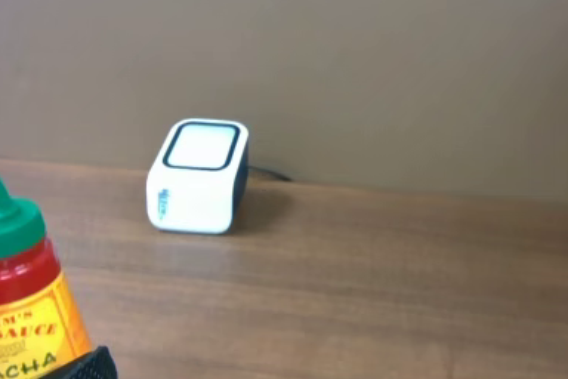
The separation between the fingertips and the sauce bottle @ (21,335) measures 19.4 cm.
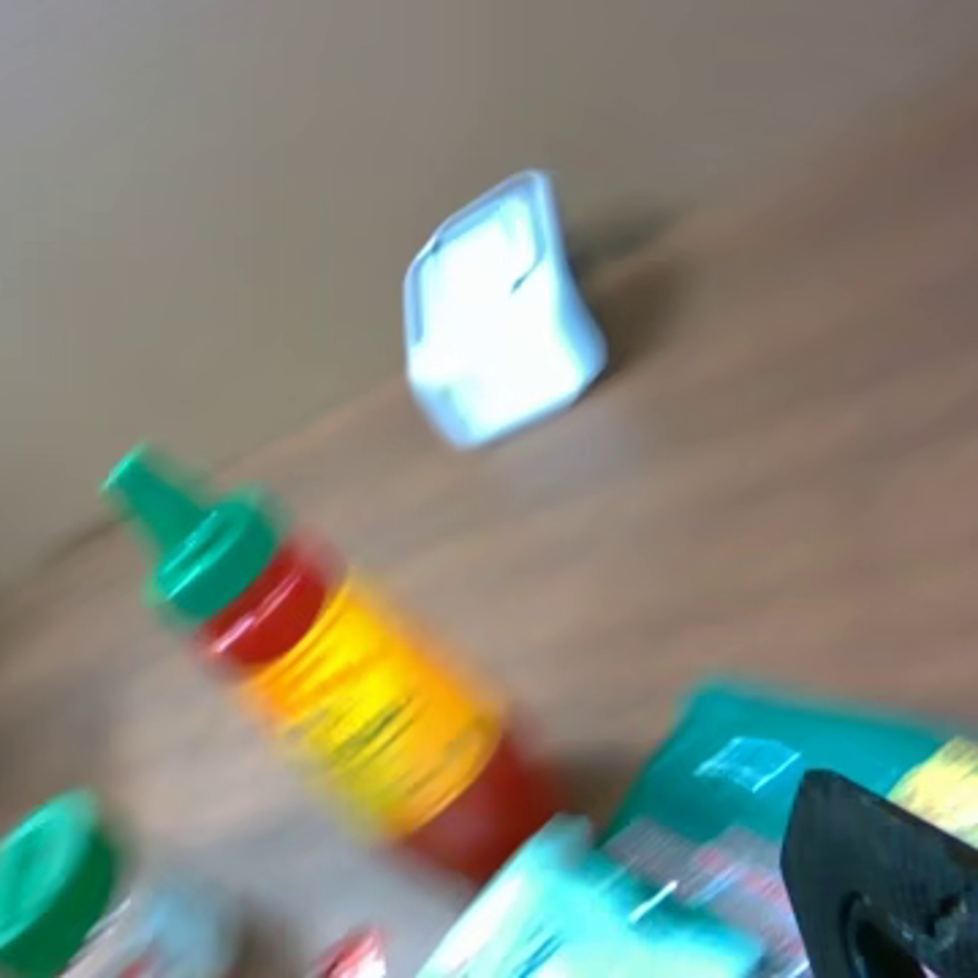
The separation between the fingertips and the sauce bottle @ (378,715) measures 15.9 cm.
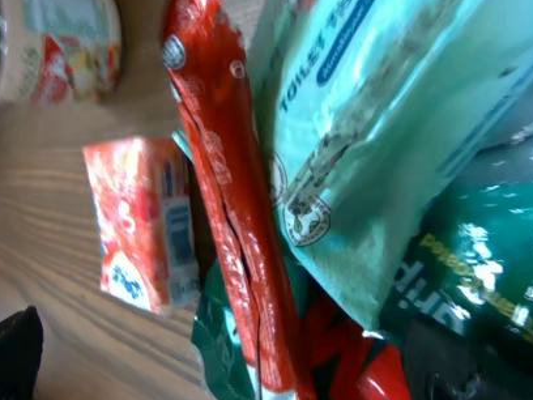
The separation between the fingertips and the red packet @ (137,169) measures 9.3 cm.
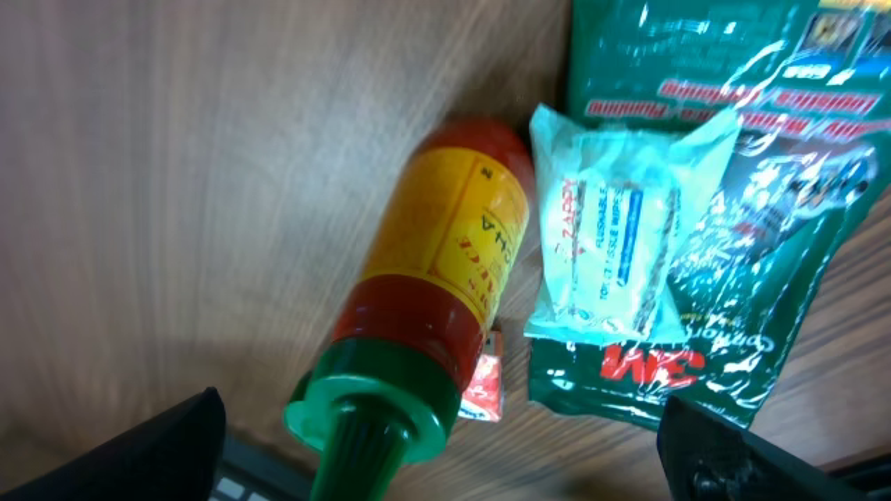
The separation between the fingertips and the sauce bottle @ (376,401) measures 2.4 cm.
